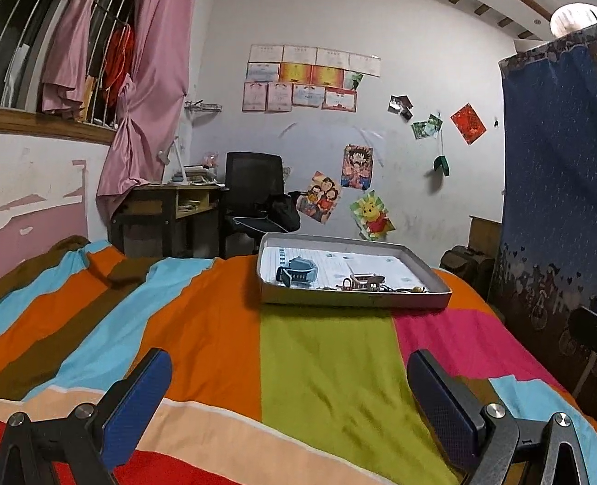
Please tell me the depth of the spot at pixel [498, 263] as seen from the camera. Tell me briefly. 1.17m from the camera.
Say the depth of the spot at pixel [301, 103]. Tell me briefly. 2.19m or so.
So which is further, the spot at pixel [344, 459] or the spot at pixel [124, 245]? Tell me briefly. Probably the spot at pixel [124, 245].
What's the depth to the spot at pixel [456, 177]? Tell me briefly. About 2.30m.
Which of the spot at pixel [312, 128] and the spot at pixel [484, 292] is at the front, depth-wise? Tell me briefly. It's the spot at pixel [484, 292].
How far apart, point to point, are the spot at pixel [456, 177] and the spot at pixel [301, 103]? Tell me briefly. It's about 1.53m.
